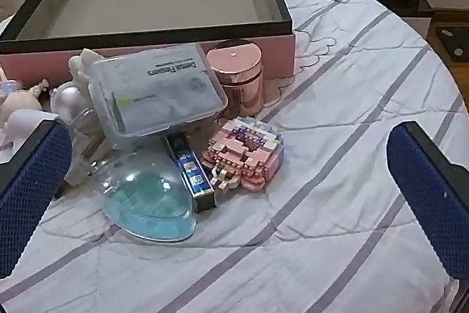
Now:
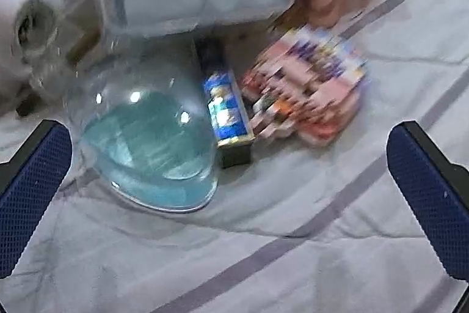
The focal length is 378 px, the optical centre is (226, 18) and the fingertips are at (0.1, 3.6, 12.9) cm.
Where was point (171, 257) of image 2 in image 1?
[178, 267]
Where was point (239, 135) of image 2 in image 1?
[205, 189]
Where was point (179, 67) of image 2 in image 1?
[160, 154]
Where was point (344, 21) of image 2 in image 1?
[266, 108]
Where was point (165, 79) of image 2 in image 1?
[150, 163]
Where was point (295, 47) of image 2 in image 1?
[233, 131]
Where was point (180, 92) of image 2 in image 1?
[162, 169]
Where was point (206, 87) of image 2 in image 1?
[179, 164]
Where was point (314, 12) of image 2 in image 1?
[244, 104]
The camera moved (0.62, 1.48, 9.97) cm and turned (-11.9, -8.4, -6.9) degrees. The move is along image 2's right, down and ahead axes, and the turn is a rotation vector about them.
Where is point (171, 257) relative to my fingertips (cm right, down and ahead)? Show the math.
In image 1: (178, 267)
Lens distortion: too large to triangulate
Depth ≈ 12.1 cm
Right of the camera ≈ -2.1 cm
Down from the camera ≈ 9.0 cm
Offset = (right, down, depth) - fingertips = (-2.1, 9.0, 12.1) - (0.1, 3.6, 12.9) = (-2.2, 5.4, -0.8) cm
If I closed now, would that point be between the fingertips? no
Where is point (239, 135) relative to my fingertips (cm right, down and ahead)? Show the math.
In image 1: (205, 189)
Lens distortion: too large to triangulate
Depth ≈ 14.7 cm
Right of the camera ≈ 0.5 cm
Down from the camera ≈ 4.7 cm
Offset = (right, down, depth) - fingertips = (0.5, 4.7, 14.7) - (0.1, 3.6, 12.9) = (0.4, 1.1, 1.8) cm
If I closed now, would that point be between the fingertips? maybe
